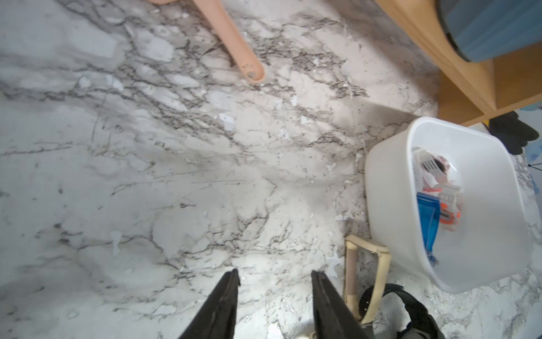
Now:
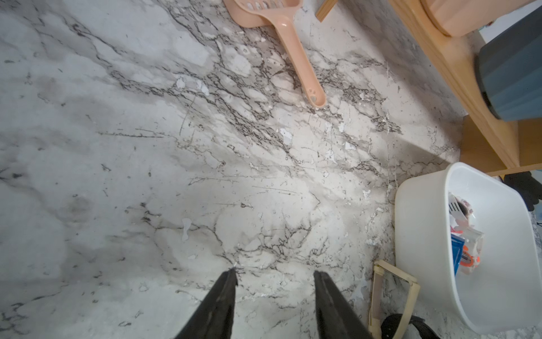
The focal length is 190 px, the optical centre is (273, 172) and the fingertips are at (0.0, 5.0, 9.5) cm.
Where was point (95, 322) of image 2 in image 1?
out of view
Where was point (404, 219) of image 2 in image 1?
[373, 188]
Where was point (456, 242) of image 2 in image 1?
[432, 202]
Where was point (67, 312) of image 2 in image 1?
out of view
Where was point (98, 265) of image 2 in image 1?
[11, 301]
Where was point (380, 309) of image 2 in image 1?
[356, 284]
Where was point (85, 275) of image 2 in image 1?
out of view
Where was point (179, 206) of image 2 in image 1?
[103, 220]
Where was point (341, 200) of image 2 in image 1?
[302, 180]
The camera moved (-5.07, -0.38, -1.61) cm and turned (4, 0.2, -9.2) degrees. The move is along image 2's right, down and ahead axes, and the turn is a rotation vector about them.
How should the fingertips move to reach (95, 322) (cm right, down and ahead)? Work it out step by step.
In image 1: out of view, so can't triangulate
Depth ≈ 11.7 cm
Right of the camera ≈ -11.0 cm
Down from the camera ≈ 8.6 cm
From the fingertips = (right, down, depth) - fingertips = (-11.0, 8.6, 11.7) - (0.0, 5.0, 9.5) = (-11.0, 3.6, 2.2) cm
Between the fingers? no
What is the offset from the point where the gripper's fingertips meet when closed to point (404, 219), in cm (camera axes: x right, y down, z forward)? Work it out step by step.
In image 1: (373, 188)
Lens distortion: small
Without the rotation = (373, 188) rotated by (-4, -0.2, 9.2) degrees = (368, 217)
Parallax in x = 368 - 404 = -36 px
Pixels from centre = 368 - 273 = 95 px
Depth = (focal length × move right - pixels from centre × move ahead) / parallax = (190 × (-5.07) - 95 × (-1.61)) / (-36) = (-963.3 - (-152.95)) / (-36) = -810.35 / (-36) = 22.5 cm
Right of the camera ≈ 15.4 cm
Down from the camera ≈ 5.2 cm
From the fingertips = (right, down, depth) - fingertips = (15.4, 5.2, 22.5) - (0.0, 5.0, 9.5) = (15.4, 0.2, 13.0) cm
Between the fingers? no
